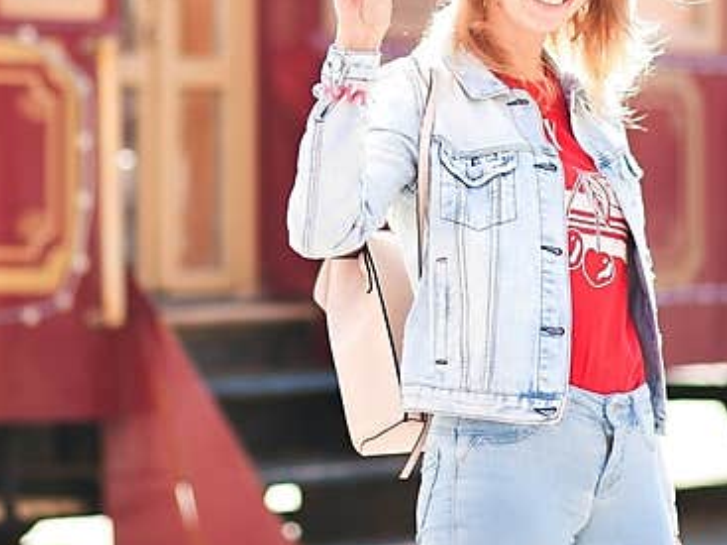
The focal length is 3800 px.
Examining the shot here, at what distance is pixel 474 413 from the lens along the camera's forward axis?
497cm

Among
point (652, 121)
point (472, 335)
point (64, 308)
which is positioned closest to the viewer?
point (472, 335)

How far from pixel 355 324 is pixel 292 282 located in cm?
614

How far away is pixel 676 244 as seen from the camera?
12651 mm

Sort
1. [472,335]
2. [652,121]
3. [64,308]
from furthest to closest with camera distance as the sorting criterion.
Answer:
[652,121]
[64,308]
[472,335]

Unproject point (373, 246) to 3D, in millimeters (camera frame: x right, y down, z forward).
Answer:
(13, -35, 5142)

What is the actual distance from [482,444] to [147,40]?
6224 millimetres

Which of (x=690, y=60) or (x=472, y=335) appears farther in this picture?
(x=690, y=60)

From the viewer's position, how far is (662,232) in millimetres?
12571

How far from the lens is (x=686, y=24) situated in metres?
12.8

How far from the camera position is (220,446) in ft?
33.4

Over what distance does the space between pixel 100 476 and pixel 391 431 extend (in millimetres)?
5496

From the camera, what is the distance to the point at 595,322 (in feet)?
16.7

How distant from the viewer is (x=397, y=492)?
12270 millimetres

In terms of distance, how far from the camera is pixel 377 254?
16.9 ft

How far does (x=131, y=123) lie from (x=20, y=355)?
1.11m

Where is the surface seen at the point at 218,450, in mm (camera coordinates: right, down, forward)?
(-387, 477, 10177)

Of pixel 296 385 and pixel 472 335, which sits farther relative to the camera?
pixel 296 385

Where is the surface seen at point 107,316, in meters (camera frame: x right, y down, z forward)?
(-0.70, 0.12, 10.34)

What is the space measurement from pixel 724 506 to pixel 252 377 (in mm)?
4355

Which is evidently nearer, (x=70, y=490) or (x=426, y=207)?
(x=426, y=207)

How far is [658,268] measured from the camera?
12.5 m

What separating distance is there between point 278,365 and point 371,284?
5986 millimetres
